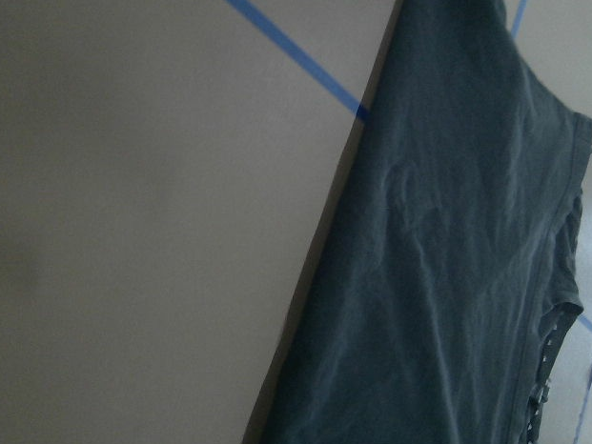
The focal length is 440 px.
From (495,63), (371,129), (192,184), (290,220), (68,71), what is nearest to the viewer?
(68,71)

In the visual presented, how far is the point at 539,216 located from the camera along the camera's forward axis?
47.0cm

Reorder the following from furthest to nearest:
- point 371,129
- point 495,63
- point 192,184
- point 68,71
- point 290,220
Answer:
point 495,63, point 371,129, point 290,220, point 192,184, point 68,71

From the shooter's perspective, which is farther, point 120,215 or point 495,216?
point 495,216

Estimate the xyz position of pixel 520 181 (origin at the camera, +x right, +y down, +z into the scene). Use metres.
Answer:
(0.227, -0.041, 0.446)

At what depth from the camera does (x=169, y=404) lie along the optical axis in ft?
0.766

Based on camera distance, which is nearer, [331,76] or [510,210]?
[331,76]

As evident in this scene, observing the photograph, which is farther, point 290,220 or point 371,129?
point 371,129

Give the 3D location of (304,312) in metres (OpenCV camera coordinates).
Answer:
(0.006, 0.058, 0.286)

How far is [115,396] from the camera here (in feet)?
0.713

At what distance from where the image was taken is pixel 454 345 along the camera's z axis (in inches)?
15.18

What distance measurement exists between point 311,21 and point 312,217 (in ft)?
0.406

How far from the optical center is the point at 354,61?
30.3 cm

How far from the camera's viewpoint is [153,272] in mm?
227

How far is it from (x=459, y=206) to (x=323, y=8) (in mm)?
201

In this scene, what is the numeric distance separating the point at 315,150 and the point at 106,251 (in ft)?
0.460

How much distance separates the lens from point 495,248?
42.3cm

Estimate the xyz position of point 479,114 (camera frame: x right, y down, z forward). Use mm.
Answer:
(162, -95, 392)

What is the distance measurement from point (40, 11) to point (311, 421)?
0.887ft

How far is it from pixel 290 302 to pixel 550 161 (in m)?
0.367

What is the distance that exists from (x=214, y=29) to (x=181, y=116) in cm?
5.3

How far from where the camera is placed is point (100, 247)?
0.211m

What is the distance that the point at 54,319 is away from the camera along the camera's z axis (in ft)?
0.659
